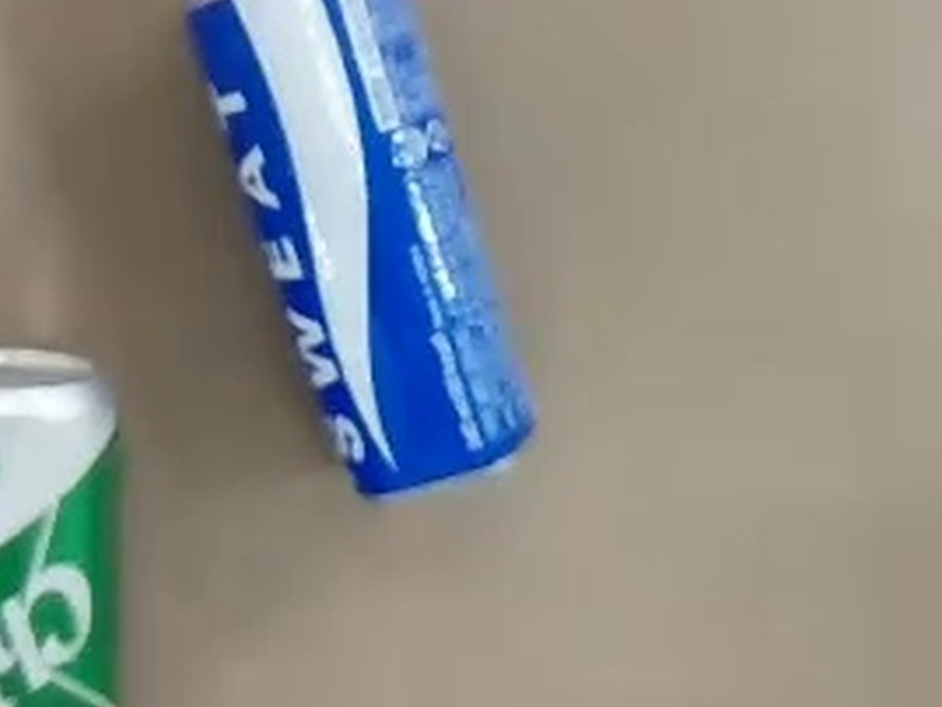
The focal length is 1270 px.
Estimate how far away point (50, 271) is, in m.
0.300
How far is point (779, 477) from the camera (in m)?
0.427
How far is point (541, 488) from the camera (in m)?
0.385
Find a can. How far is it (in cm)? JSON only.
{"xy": [306, 43], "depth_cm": 27.4}
